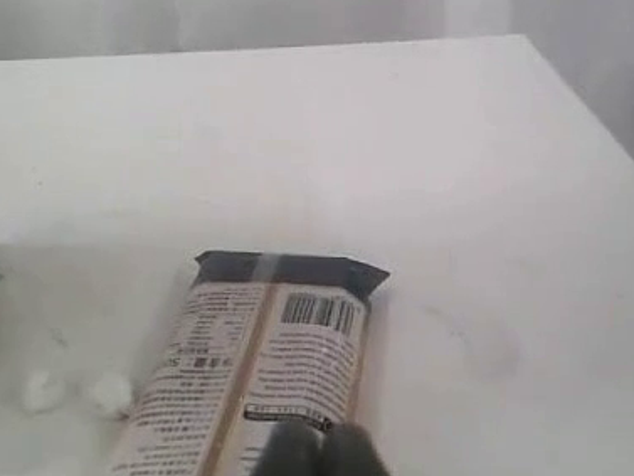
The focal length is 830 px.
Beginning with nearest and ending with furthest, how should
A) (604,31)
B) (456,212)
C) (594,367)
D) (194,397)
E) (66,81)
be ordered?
(194,397) → (594,367) → (456,212) → (66,81) → (604,31)

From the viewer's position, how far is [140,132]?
594 millimetres

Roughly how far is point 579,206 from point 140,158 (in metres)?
0.28

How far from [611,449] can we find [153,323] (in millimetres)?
218

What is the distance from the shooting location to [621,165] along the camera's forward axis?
53.8 cm

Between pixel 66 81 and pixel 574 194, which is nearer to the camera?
pixel 574 194

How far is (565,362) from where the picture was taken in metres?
0.38

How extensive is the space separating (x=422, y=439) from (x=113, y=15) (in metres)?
0.55

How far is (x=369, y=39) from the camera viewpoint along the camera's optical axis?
2.551 ft

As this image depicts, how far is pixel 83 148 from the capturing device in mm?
573

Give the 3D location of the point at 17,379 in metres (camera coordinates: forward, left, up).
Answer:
(0.377, 0.136, -0.064)

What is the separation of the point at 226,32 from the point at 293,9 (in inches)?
2.57

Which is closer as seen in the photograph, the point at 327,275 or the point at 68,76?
the point at 327,275

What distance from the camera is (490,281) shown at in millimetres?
434

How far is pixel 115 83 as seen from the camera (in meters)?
0.67

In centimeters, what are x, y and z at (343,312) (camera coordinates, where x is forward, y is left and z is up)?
(37.3, -1.2, -3.3)

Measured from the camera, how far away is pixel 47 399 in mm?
360

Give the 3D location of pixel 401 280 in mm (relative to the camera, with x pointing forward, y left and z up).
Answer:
(437, -44, -22)

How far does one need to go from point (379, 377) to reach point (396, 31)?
0.48 meters

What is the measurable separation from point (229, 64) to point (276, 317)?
15.07 inches

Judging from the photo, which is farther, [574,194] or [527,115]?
[527,115]

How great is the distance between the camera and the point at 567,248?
45.8 centimetres

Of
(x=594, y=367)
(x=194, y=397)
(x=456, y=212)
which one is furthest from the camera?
(x=456, y=212)
